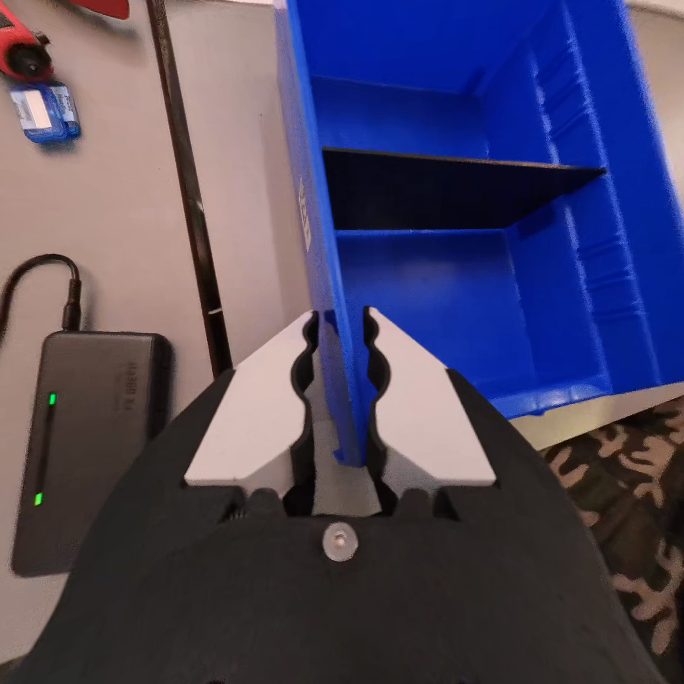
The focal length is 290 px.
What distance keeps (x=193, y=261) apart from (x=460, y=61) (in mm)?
258

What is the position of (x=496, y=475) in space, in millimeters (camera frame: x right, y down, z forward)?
(34, 29, 63)

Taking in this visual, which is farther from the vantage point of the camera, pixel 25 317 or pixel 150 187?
pixel 150 187

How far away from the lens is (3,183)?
18.1 cm

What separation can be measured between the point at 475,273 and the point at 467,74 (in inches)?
6.46

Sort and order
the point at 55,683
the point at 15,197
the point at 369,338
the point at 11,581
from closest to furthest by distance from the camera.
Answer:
1. the point at 55,683
2. the point at 369,338
3. the point at 11,581
4. the point at 15,197

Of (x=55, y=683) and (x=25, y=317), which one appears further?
(x=25, y=317)

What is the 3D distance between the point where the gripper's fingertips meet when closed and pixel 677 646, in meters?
0.41

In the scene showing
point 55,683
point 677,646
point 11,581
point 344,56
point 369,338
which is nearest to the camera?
point 55,683

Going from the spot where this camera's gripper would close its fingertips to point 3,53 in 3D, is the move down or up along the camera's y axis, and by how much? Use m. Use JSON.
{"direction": "up", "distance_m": 0.155}

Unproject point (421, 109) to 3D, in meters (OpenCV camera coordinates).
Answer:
(0.067, -0.196, 0.241)

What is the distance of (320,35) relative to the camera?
0.20 meters

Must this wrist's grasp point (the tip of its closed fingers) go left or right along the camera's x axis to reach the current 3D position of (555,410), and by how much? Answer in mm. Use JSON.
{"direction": "right", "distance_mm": 188}

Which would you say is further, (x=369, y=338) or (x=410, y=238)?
(x=410, y=238)

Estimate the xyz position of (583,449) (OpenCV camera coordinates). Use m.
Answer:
(0.252, 0.113, 0.300)

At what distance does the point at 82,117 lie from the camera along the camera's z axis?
0.20 m

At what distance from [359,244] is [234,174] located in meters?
0.10

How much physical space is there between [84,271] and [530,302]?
1.059 feet

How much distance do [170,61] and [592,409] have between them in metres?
0.46

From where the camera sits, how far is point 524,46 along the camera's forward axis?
0.21 m

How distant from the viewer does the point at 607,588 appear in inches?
1.85

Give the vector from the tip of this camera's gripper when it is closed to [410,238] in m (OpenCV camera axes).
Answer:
(0.053, -0.065, 0.072)

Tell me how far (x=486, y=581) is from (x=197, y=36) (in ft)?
1.09

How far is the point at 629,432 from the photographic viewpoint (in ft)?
1.10

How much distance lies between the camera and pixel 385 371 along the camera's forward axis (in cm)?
9.5

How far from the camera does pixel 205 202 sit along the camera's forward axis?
0.20 metres

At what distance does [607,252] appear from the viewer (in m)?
0.18
